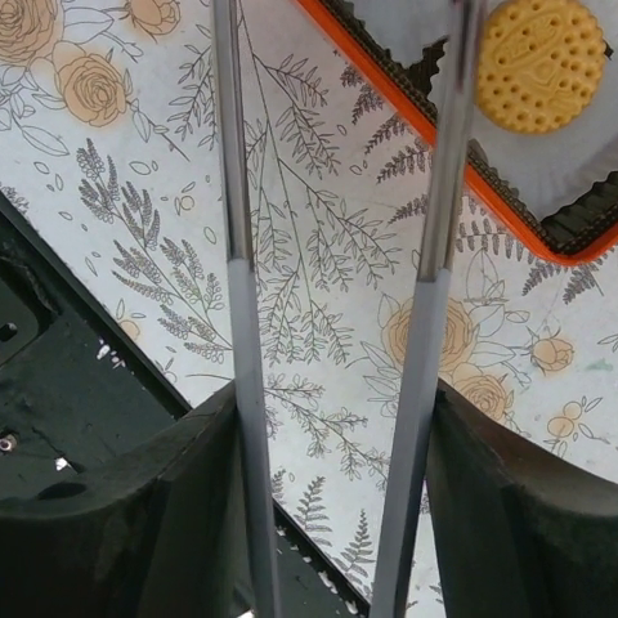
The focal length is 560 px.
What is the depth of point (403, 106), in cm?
16.9
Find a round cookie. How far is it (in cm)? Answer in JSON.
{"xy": [541, 52], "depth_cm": 19.9}
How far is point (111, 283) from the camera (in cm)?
25.0
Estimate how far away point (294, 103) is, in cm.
22.2
